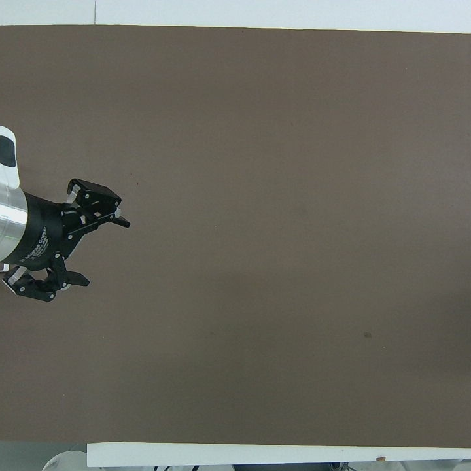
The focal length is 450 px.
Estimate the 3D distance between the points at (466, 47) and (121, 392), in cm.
93.8
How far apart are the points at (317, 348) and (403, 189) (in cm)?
34.6
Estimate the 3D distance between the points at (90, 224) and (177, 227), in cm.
33.8
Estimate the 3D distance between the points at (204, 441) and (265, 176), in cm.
50.5
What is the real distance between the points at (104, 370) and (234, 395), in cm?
24.4
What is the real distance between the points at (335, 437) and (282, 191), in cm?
46.6
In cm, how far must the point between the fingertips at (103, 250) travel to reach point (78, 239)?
8.0
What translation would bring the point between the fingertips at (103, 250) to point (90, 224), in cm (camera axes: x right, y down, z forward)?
1.5, -3.2, -7.3
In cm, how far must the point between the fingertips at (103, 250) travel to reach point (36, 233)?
15.5
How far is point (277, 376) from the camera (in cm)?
83.1
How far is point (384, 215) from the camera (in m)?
0.854
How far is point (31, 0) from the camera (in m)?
0.890
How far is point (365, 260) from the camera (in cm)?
84.9
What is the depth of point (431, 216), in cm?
85.5
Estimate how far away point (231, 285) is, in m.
0.845
